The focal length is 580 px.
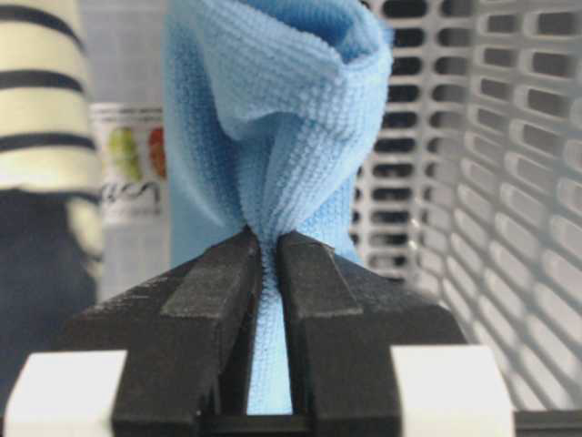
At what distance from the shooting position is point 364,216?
34.3 centimetres

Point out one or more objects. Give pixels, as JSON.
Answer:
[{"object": "printed label", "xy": [132, 155]}, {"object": "blue cloth", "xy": [274, 109]}, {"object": "slotted wall", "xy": [509, 182]}]

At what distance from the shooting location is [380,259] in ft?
1.152

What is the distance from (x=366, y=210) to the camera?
342mm
